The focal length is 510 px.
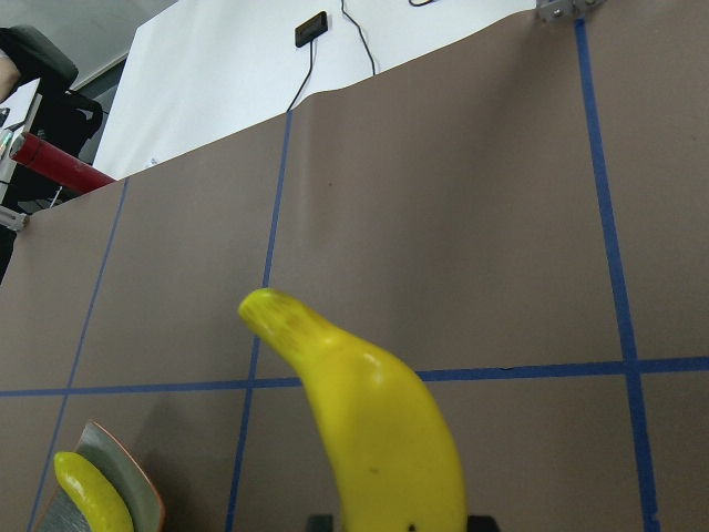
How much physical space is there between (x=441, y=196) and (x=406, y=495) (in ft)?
1.446

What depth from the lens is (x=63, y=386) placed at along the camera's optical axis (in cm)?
82.1

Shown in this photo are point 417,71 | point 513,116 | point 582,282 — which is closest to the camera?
point 582,282

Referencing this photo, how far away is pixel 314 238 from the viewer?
63.0cm

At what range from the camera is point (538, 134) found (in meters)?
0.507

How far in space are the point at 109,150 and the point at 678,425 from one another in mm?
1343

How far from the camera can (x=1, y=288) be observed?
1100 mm

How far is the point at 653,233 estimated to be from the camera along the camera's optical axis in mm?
415

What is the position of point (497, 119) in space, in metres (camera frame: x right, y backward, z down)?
(0.152, -0.542, -0.154)

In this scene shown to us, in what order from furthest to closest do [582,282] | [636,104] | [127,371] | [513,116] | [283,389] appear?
[127,371] → [283,389] → [513,116] → [636,104] → [582,282]

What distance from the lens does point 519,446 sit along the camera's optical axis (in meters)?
0.413

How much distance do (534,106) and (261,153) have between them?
39.6cm

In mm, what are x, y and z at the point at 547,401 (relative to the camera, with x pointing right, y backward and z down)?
(156, -413, 111)

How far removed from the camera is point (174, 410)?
0.656m

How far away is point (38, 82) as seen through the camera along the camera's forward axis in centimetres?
186.5

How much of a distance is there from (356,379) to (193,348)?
58.0 cm

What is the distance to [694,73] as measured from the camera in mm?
444

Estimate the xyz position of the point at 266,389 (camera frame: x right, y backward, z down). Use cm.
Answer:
(-10.1, -58.3, 14.3)

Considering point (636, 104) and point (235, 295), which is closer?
point (636, 104)

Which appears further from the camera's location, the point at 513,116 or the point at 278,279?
the point at 278,279

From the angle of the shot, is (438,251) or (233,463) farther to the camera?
(233,463)

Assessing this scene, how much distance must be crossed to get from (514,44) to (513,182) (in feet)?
0.573

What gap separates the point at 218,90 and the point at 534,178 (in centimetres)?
83.1
